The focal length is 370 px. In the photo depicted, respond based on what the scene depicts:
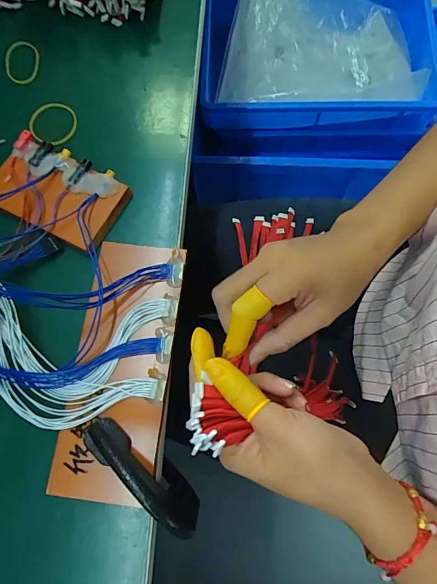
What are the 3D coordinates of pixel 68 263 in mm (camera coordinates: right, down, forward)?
(-135, -25, 332)

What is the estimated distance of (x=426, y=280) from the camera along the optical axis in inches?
11.05

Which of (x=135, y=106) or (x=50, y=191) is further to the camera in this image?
(x=135, y=106)

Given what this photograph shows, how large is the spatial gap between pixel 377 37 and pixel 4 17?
676 millimetres

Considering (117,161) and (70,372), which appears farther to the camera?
(117,161)

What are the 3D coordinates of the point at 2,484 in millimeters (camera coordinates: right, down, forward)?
(-256, 227, 425)

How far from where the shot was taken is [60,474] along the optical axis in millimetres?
260

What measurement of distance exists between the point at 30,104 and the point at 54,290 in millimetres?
209

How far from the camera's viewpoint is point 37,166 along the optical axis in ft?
1.116

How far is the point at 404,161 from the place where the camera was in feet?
1.157

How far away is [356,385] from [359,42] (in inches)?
27.83

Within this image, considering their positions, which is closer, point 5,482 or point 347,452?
point 347,452

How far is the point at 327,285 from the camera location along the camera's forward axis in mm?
269

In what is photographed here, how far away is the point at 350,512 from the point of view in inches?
8.83

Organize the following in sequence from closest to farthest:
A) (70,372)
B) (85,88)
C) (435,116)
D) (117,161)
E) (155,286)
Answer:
1. (70,372)
2. (155,286)
3. (117,161)
4. (85,88)
5. (435,116)

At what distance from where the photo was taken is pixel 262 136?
741mm

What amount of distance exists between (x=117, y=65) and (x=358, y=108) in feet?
1.501

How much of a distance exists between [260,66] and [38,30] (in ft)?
1.391

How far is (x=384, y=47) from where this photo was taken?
75.9 centimetres

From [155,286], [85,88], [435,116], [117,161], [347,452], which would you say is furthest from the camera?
[435,116]

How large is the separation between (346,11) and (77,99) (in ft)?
2.043

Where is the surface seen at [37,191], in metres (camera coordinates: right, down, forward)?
(-0.163, -0.090, 0.335)

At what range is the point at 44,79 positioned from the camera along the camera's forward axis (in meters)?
0.391
